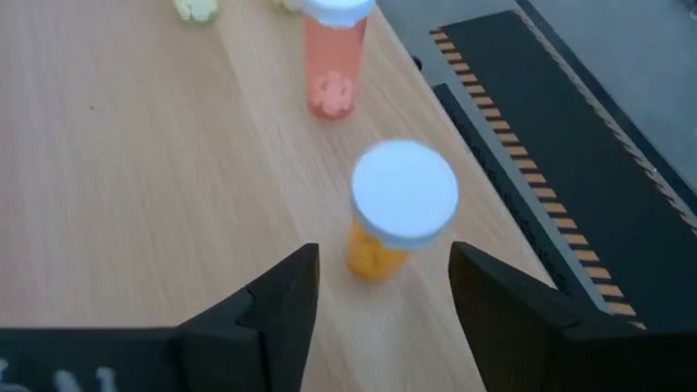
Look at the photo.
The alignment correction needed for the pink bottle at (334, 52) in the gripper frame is 1.7 centimeters to the left and 6.0 centimeters up.
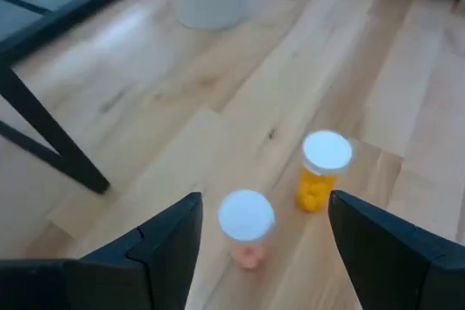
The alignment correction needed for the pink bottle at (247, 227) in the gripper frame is 0.6 centimeters to the left and 2.1 centimeters down.
